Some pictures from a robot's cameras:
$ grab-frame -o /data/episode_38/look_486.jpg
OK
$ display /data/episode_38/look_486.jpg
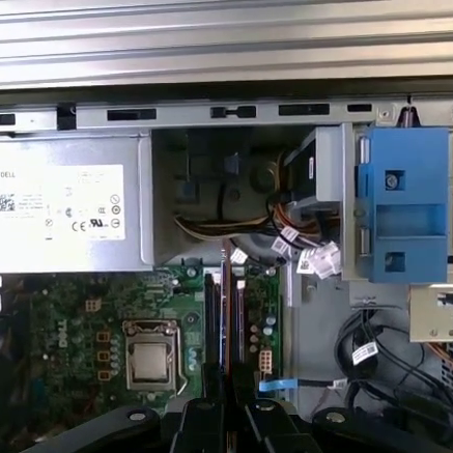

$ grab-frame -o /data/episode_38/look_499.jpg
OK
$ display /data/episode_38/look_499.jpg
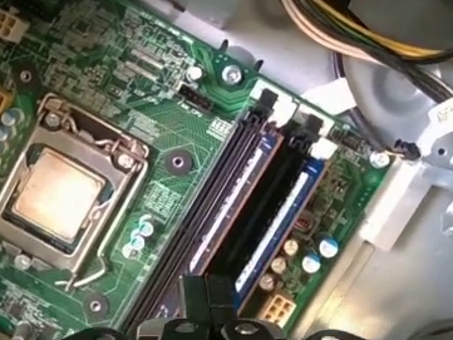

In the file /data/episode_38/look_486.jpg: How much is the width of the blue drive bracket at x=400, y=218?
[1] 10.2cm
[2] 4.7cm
2
